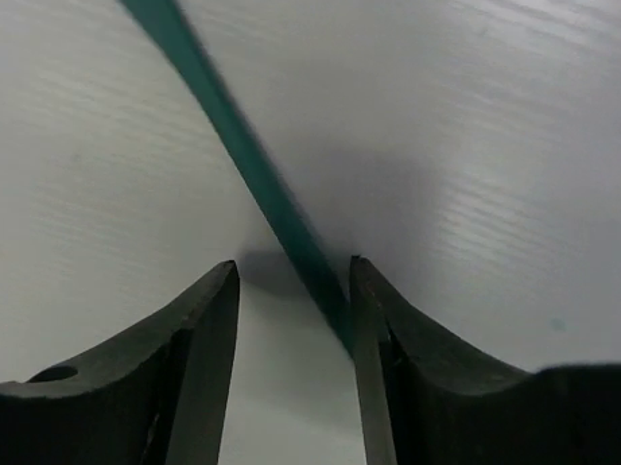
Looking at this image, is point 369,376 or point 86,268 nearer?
point 369,376

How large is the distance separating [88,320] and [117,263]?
26mm

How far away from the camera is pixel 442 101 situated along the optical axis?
0.434 ft

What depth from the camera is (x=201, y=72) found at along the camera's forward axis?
0.134 m

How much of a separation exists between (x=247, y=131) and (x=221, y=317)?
0.164 feet

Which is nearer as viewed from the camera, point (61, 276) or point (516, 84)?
point (516, 84)

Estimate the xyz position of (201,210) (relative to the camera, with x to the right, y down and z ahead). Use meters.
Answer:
(-0.031, -0.006, 0.153)

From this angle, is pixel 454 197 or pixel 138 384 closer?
pixel 138 384

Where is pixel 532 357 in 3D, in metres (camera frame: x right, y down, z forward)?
(0.068, 0.038, 0.163)

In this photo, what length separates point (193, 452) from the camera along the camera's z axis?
9.2 centimetres

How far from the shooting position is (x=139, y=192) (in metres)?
0.153

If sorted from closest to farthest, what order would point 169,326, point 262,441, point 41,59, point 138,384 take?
point 138,384, point 169,326, point 41,59, point 262,441

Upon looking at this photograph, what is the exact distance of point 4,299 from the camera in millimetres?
176

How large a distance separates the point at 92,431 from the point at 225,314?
72mm

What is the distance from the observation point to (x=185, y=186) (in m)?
0.151

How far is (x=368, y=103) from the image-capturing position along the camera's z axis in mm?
134

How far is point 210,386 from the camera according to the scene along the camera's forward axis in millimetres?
106

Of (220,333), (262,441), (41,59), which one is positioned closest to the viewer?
(220,333)

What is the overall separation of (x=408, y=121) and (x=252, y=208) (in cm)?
4.9

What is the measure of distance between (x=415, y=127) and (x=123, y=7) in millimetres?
80

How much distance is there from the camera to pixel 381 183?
144 millimetres

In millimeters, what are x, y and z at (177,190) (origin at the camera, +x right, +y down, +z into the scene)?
(-38, -12, 151)

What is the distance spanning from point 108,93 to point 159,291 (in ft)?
0.204
